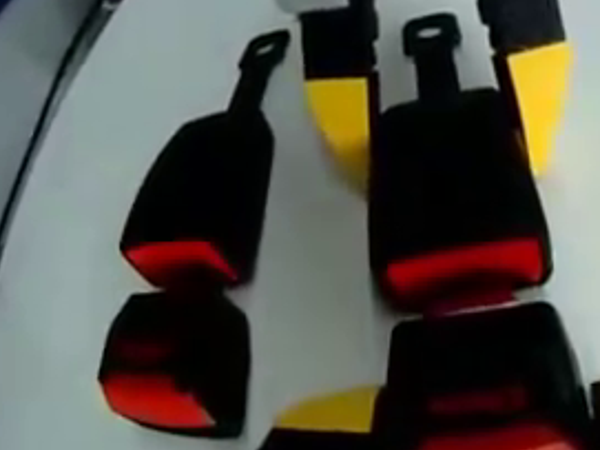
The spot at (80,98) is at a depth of 34 cm.
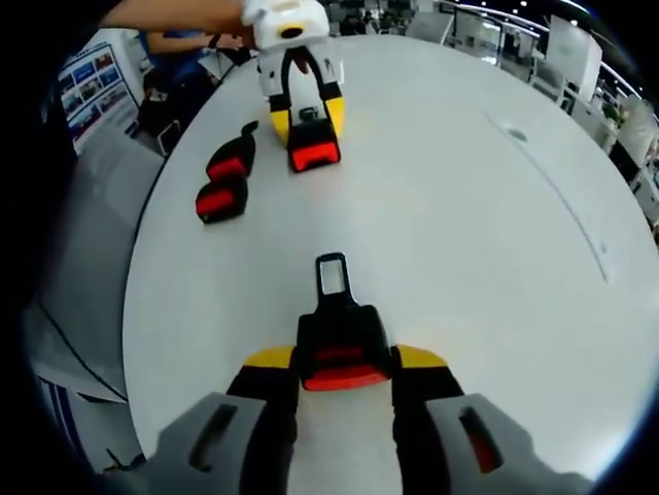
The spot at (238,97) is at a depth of 42 cm.
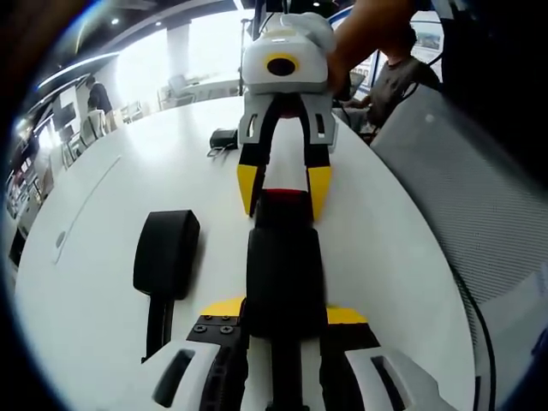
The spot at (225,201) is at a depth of 19 cm.
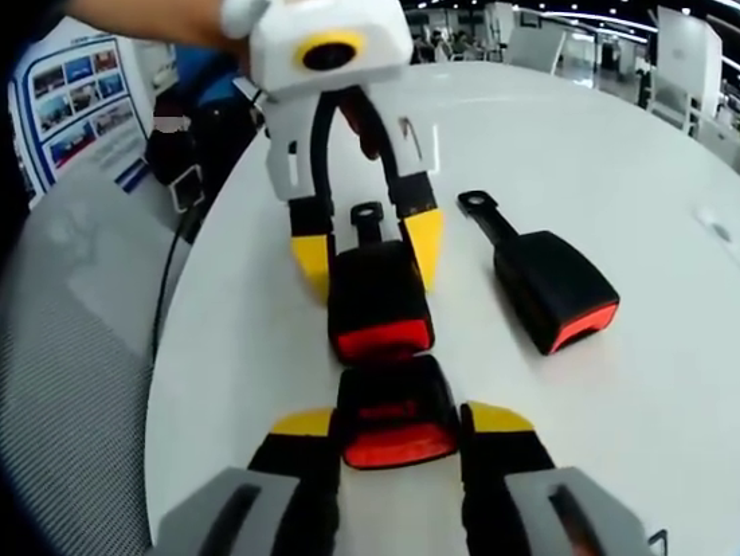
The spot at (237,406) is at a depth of 15 cm.
